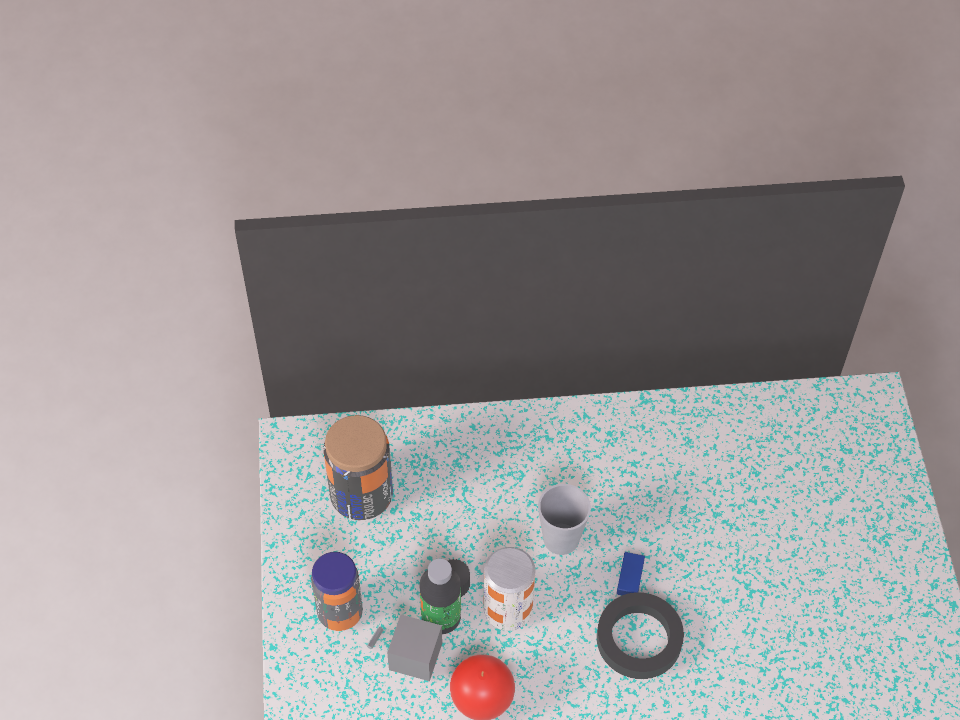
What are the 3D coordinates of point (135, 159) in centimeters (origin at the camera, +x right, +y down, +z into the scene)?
(-72.3, -42.1, 344.9)

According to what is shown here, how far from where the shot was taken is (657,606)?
2.181 m

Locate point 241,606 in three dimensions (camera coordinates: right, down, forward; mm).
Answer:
(-418, 432, 2880)

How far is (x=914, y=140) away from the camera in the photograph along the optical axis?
349.0 centimetres

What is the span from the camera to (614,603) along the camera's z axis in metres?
2.183

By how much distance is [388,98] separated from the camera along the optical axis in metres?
3.549

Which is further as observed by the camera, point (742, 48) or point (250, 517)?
point (742, 48)

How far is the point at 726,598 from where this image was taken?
221.5cm

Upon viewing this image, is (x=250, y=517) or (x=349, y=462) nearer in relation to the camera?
(x=349, y=462)

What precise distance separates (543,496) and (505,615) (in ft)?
0.552

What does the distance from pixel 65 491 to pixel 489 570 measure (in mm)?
1189

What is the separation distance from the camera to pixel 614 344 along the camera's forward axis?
8.660ft

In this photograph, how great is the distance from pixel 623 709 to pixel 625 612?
5.22 inches

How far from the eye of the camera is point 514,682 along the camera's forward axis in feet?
6.884

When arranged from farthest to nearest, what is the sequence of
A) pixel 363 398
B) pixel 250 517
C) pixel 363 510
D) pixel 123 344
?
pixel 123 344, pixel 250 517, pixel 363 398, pixel 363 510

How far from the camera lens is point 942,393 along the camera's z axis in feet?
10.286

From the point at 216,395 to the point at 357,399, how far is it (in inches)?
20.21
